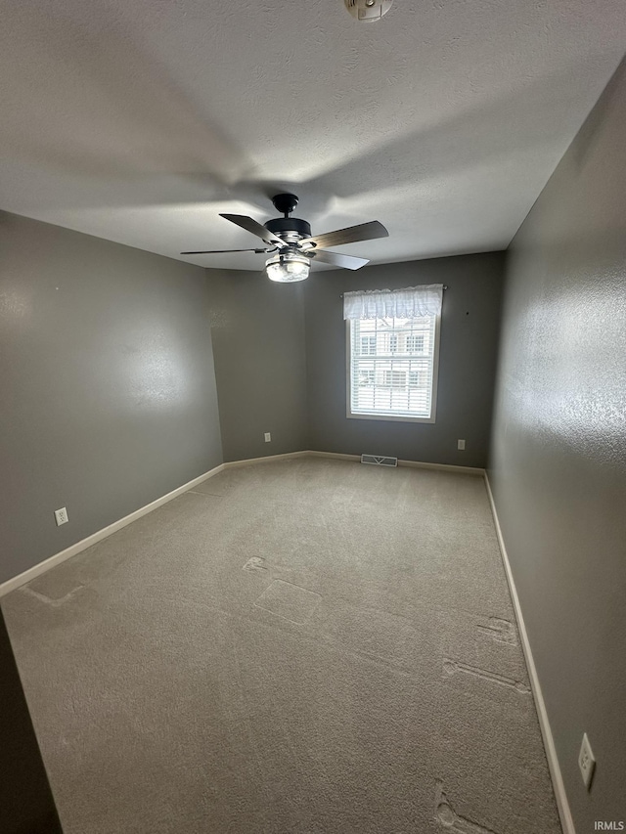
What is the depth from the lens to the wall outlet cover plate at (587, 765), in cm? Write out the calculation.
Opposite edges: (584, 733), (589, 790)
Real size across the line of sight ≈ 16.5 cm
Apparent size = sqrt((589 - 584)^2 + (790 - 733)^2) = 57 px
Focal length ≈ 330 px
Depth = focal length * real size / apparent size = 330 * 16.5 / 57 = 95.5 cm
